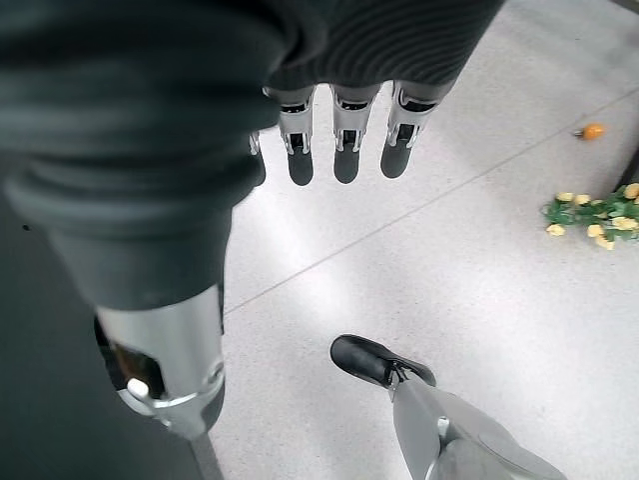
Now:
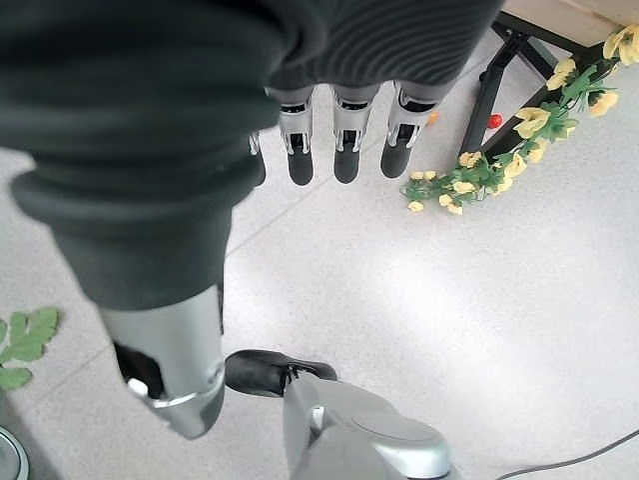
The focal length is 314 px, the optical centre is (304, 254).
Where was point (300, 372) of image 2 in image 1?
[405, 370]
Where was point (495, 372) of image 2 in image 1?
[602, 420]
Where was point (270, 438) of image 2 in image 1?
[362, 417]
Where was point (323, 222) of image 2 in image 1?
[448, 230]
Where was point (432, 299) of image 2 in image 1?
[552, 332]
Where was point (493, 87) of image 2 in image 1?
out of view
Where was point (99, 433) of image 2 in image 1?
[227, 372]
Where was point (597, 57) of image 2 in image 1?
out of view
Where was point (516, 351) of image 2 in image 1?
[631, 404]
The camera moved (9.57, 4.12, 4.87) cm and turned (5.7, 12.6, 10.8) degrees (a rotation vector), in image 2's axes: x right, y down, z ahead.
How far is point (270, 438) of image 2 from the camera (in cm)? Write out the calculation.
In image 1: (362, 417)
Lens distortion: small
Without the rotation = (362, 417) rotated by (-5.7, -12.6, -10.8) degrees = (327, 446)
Disparity in x = 327 - 270 = 57 px
Pixels from centre = 327 - 304 = 23 px
Depth = (focal length * move right - pixels from centre * move ahead) / disparity = (314 * 9.57 - 23 * 4.87) / 57 = (3004.98 - 112.01) / 57 = 2892.97 / 57 = 50.8 cm
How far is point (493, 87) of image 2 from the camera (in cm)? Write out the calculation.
In image 1: out of view, so can't triangulate
Depth ≈ 75.5 cm
